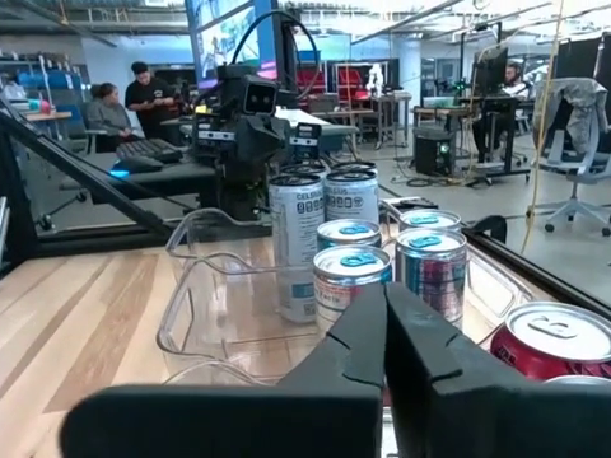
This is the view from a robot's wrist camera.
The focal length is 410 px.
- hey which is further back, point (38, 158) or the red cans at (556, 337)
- point (38, 158)
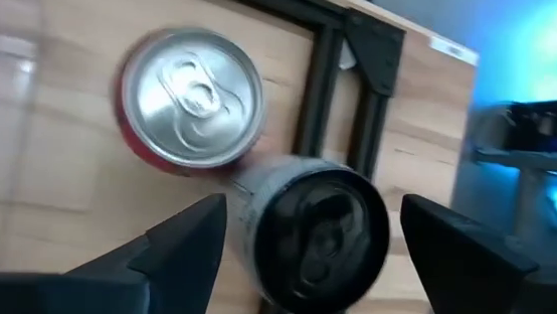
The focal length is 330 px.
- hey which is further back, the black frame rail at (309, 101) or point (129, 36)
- the black frame rail at (309, 101)
